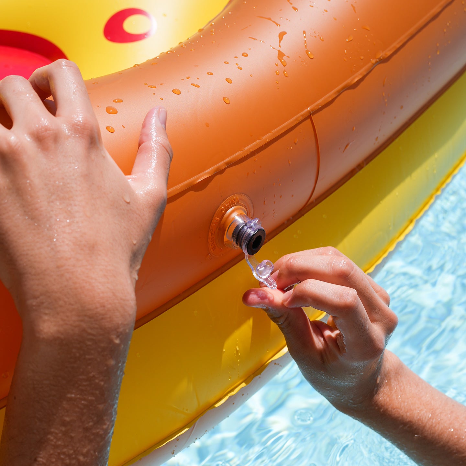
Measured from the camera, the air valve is forty-six centimetres away.
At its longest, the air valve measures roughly six centimetres.
